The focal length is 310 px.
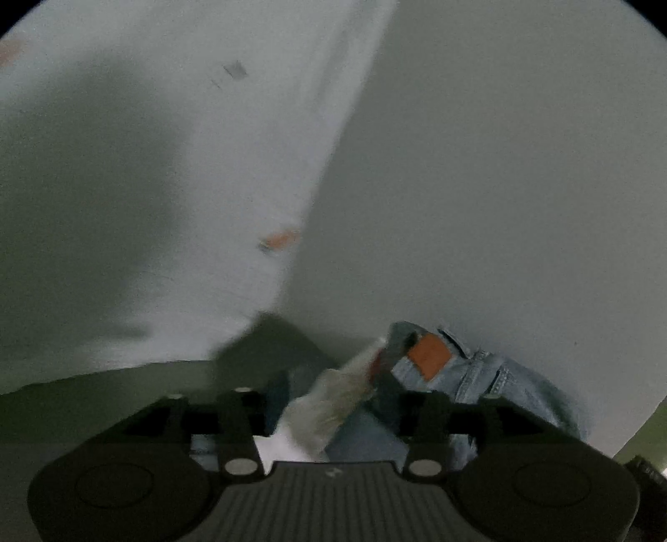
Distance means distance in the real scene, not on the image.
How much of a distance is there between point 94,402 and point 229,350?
257mm

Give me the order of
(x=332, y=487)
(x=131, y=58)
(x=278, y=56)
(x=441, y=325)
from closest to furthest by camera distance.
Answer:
(x=332, y=487)
(x=131, y=58)
(x=278, y=56)
(x=441, y=325)

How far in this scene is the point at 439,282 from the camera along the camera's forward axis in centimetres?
43.9

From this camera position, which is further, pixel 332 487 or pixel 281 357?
pixel 281 357

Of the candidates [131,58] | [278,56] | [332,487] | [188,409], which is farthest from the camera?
[278,56]

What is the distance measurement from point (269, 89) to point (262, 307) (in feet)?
1.26

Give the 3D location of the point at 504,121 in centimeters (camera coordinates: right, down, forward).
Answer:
(22.9, -22.8, 33.3)

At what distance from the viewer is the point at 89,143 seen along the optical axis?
8.50 inches

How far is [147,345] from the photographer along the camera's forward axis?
1.411 ft

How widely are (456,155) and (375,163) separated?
12.3 cm

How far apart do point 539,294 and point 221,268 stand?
471 mm

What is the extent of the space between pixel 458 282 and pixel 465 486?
407 mm

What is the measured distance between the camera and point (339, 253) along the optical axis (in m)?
0.51

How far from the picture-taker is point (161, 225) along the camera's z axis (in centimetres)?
35.4

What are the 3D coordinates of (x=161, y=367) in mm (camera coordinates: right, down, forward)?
(-267, 121, 417)

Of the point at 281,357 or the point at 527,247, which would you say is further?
the point at 281,357

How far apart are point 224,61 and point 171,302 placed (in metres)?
0.35

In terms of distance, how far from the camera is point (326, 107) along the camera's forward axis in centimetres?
41.7

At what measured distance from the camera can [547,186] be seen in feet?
1.06

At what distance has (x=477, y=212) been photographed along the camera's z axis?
15.08 inches

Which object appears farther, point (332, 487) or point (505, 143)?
point (505, 143)

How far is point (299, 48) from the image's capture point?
32.5 cm

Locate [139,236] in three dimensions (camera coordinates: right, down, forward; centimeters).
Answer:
(-24.9, -6.7, 33.9)
